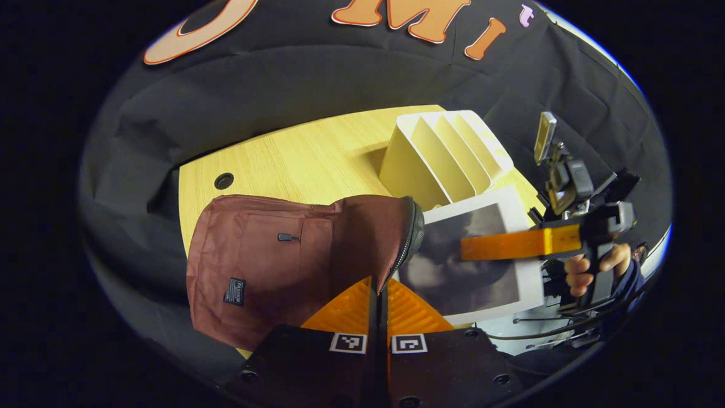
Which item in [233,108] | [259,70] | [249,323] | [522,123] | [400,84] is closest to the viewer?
[249,323]

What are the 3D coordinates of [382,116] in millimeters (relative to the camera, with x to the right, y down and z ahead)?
(73, -381, 692)

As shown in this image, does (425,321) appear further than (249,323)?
No

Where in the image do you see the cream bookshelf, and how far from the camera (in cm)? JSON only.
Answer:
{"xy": [442, 151], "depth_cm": 40.1}

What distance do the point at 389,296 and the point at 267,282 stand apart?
23.9 cm

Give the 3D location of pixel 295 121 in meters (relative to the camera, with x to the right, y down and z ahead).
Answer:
(-0.207, -0.280, 0.529)

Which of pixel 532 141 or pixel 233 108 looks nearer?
pixel 233 108

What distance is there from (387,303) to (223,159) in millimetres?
589

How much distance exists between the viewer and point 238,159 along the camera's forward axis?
47.1 cm

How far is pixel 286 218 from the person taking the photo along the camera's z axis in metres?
0.33

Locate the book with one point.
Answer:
[475, 266]

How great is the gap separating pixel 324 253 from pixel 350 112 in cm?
56.3

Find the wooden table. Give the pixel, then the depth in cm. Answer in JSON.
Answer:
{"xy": [300, 161], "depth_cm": 50.4}

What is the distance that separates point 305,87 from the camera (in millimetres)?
405

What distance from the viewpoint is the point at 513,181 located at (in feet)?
2.09

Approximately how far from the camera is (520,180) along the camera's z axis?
660 mm

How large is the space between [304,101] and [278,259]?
44.9 cm

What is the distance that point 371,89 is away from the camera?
521 mm

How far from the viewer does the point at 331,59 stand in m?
0.34

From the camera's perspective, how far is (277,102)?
410 millimetres

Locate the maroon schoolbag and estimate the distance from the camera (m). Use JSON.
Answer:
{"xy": [275, 254], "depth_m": 0.294}
